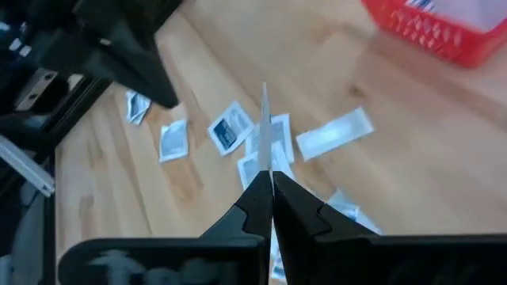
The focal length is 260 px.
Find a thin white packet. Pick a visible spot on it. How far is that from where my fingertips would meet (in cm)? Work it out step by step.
Where the fingertips would meet: at (276, 185), depth ≈ 10.9 cm
Thin white packet: at (351, 127), depth ≈ 21.2 cm
Ahead = object depth - fingertip depth = 21.2 - 10.9 = 10.3 cm
Right of the fingertips ≈ 7.2 cm
Down from the fingertips ≈ -3.1 cm
Straight-line distance = √(ahead² + right² + down²) = √(10.3² + 7.2² + (-3.1)²) = 12.9 cm
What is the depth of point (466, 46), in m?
0.16
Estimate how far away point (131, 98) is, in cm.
42.1
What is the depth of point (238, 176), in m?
0.26
